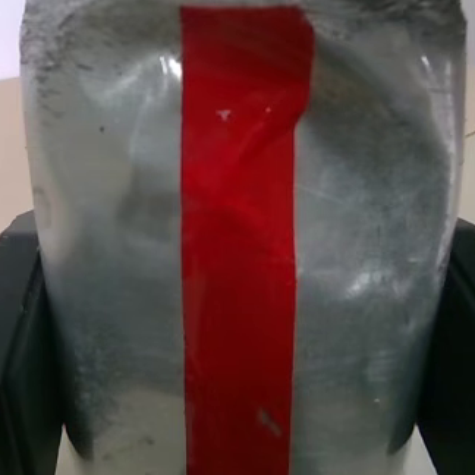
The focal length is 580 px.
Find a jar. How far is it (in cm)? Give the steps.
Location: (244, 226)
Edge pixels: (33, 179), (458, 173)
Span in the image = sqrt((458 - 33)**2 + (179 - 173)**2) = 425 px
True span ~ 4.5 cm
Depth = focal length * true span / span in the image = 580 * 4.5 / 425 = 6.1 cm
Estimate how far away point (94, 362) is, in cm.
6.7
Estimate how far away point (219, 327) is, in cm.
6.1
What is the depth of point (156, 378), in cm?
6.5
